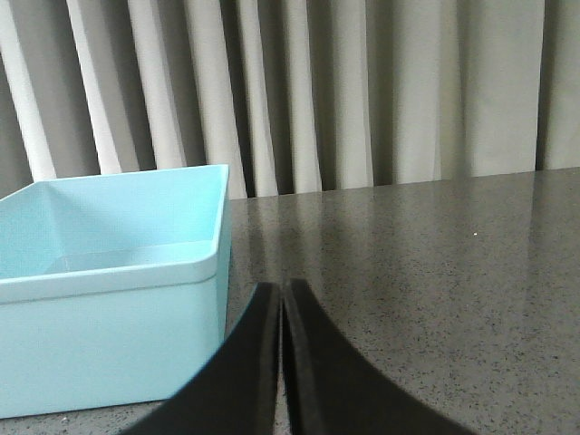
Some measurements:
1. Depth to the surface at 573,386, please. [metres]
0.283 metres.
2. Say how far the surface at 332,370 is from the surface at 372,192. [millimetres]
684 millimetres.
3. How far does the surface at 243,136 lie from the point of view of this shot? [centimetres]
77.1 centimetres.
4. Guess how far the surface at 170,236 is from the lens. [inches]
22.8 inches.
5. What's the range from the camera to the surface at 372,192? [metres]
0.743 metres.
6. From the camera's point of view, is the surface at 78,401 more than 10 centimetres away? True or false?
True.
